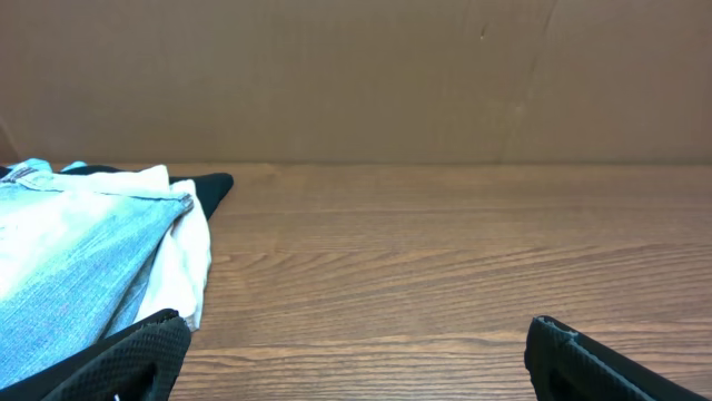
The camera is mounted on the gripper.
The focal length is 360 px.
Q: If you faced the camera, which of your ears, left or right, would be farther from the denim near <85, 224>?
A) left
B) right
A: A
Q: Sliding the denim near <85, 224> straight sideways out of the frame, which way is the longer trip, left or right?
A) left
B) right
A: B
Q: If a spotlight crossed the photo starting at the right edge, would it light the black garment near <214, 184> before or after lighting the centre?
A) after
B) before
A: A
